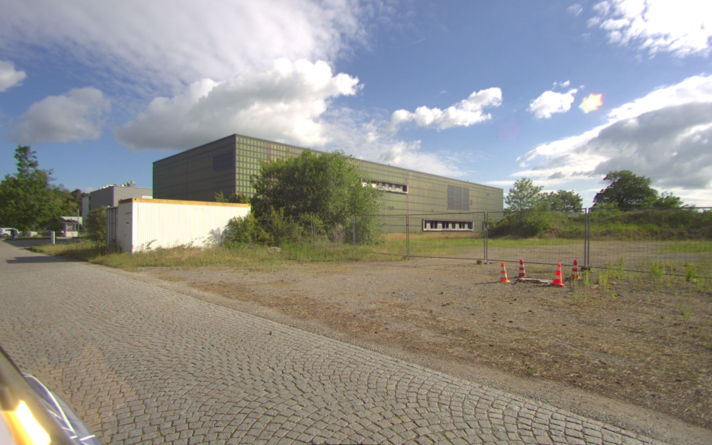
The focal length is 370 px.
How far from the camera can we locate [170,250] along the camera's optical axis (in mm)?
16432

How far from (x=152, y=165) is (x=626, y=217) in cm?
6907

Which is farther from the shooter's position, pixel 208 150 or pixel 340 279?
pixel 208 150

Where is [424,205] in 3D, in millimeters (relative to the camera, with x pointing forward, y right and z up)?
(60638, 12182, 2513)

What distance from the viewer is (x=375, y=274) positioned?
11390 mm

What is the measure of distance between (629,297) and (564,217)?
57.3 meters

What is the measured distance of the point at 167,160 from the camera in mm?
48420

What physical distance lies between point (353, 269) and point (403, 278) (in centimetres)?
302

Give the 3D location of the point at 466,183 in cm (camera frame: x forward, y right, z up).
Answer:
(7138, 2238, 710)

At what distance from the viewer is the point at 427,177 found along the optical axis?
61.1 meters

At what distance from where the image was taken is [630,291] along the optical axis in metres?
8.00

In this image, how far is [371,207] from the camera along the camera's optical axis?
25.9m

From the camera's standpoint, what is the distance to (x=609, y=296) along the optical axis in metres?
7.28

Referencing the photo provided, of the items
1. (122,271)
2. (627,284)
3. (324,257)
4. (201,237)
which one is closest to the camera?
(627,284)

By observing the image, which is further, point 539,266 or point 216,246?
point 216,246

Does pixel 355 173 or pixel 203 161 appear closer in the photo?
pixel 355 173

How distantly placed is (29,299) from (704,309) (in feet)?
41.6

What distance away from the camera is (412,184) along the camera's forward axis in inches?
2287

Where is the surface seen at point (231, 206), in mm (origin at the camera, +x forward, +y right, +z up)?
(20452, -6549, 784)

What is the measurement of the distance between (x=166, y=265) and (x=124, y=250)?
184 inches

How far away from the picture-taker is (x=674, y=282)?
29.1 ft

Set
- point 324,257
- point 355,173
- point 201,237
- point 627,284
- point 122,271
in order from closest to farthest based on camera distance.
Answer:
point 627,284
point 122,271
point 324,257
point 201,237
point 355,173

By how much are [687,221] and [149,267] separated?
66253mm
